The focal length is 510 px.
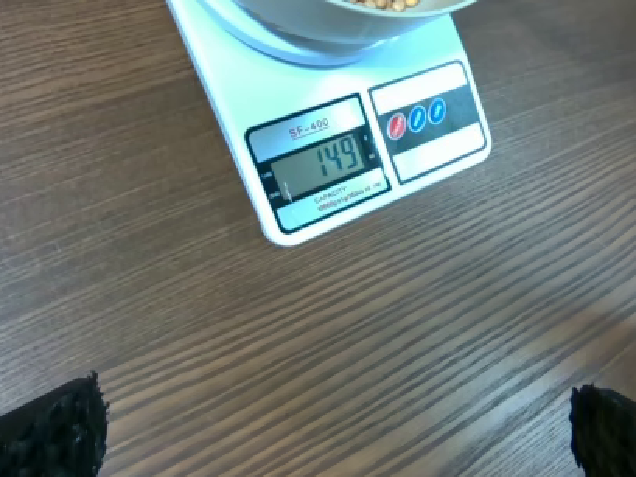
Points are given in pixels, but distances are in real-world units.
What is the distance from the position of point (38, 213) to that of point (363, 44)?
16.6 centimetres

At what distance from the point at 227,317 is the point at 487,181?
0.181m

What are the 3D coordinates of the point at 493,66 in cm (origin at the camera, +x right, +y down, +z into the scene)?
(11.7, -11.4, 32.5)

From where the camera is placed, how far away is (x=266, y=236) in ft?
0.876

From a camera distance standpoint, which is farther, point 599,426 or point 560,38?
point 560,38

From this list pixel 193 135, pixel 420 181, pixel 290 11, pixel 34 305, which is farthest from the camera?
pixel 420 181

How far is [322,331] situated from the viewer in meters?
0.273

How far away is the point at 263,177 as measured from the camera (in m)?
0.249

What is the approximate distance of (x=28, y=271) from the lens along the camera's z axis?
23.2 centimetres

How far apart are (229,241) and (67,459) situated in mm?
178

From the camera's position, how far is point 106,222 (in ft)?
0.800

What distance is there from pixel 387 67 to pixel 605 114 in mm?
192

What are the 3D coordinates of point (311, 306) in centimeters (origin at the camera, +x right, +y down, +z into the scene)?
(-0.3, 3.7, 27.2)

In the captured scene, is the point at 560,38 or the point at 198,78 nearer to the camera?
the point at 198,78

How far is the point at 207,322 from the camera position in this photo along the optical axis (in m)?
0.255

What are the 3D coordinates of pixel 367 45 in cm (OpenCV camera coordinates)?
(2.4, -9.2, 23.8)

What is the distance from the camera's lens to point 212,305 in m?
0.256

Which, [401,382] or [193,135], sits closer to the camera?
[193,135]

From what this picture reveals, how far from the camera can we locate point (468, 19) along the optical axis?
0.321 m

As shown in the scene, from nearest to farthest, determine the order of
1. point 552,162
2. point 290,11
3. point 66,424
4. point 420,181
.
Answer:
point 66,424 < point 290,11 < point 420,181 < point 552,162

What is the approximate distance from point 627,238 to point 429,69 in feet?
0.658

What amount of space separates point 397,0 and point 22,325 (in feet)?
0.759

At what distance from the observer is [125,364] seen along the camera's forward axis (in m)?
0.241
